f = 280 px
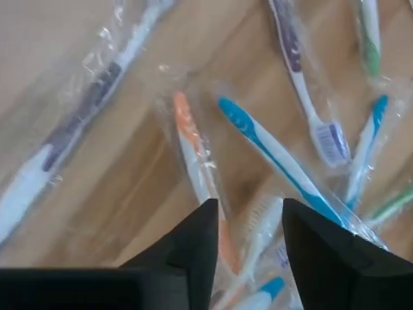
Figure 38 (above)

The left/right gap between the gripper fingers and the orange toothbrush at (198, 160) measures 2.8 cm to the left.
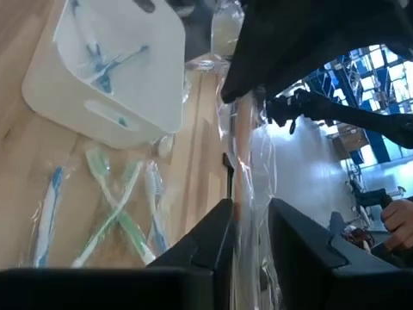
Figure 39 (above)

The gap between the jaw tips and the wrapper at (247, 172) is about 1.5 cm.
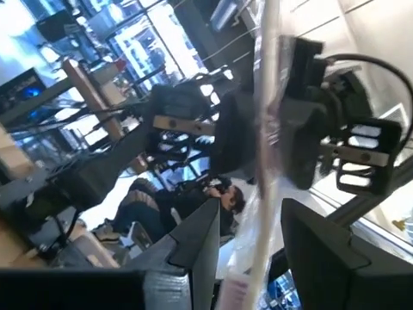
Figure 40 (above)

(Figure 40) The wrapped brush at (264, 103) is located 4.1 cm from the end effector's fingertips.
